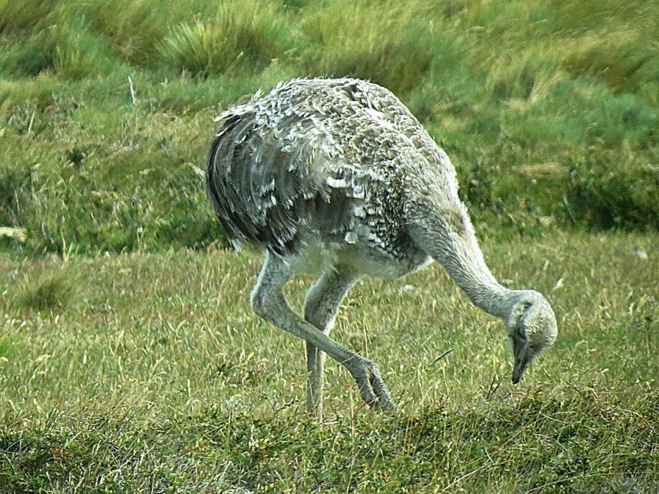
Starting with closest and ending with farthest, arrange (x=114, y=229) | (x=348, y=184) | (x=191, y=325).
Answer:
(x=348, y=184) → (x=191, y=325) → (x=114, y=229)

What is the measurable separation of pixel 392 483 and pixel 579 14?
21.3m

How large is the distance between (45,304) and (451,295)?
9.32 ft

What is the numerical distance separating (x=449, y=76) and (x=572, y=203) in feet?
17.4

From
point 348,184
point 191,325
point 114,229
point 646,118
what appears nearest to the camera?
point 348,184

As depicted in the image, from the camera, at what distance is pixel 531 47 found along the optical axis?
27.6 metres

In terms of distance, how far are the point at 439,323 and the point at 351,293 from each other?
1561 millimetres

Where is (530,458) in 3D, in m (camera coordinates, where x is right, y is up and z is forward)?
(0.85, -0.90, 9.66)

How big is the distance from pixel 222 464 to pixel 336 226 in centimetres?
231

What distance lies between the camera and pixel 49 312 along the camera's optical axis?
1507 centimetres

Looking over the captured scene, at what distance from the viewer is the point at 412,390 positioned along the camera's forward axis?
37.6 feet

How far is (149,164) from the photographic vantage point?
21.4 m

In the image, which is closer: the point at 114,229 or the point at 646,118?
the point at 114,229

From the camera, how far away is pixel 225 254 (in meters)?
18.6

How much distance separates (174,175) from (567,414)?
11.1 metres

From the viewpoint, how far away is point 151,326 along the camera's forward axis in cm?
1441

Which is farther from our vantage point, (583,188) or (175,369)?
(583,188)

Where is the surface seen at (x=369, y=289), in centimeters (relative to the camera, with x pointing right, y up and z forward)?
(28, -30, 1623)

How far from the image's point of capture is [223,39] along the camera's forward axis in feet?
86.5

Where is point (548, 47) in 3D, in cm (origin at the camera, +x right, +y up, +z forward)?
(265, 241, 2752)

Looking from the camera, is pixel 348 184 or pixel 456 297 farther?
pixel 456 297

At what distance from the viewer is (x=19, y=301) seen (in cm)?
1531

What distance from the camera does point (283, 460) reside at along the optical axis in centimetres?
916
